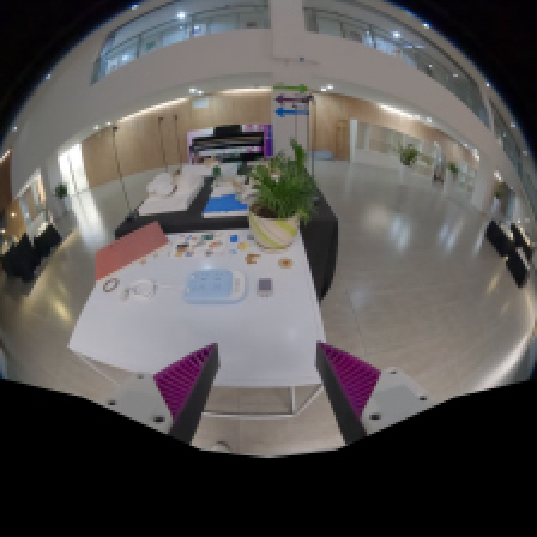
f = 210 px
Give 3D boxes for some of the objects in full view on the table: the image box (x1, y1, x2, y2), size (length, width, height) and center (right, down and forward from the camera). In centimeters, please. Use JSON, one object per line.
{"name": "light blue power strip", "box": [185, 268, 247, 304], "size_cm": [17.5, 10.8, 3.5], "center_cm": [-15.1, 5.7, 60.2]}

